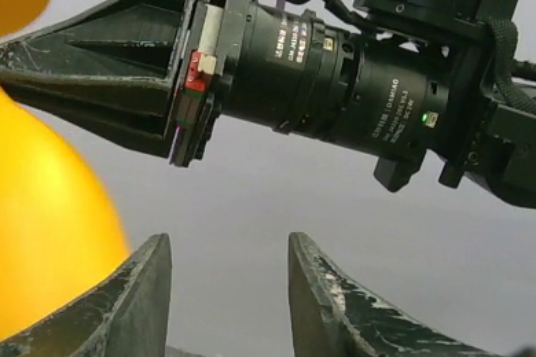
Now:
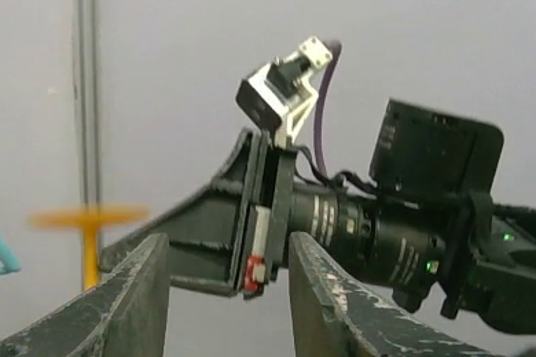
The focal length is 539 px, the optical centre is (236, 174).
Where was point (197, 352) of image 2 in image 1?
hidden
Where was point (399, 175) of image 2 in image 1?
moved
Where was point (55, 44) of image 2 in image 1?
out of view
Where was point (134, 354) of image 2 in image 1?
on the gripper
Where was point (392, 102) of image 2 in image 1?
moved
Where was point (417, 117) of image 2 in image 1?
moved
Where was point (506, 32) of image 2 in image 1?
out of view
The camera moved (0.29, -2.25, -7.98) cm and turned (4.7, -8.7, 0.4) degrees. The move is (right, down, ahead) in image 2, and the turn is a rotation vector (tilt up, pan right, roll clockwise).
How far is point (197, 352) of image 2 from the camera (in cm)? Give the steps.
In image 1: hidden, so can't triangulate
Estimated depth ≈ 93.8 cm
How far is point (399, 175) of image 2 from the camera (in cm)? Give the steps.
In image 1: it moved, so can't triangulate
Estimated depth ≈ 32.7 cm
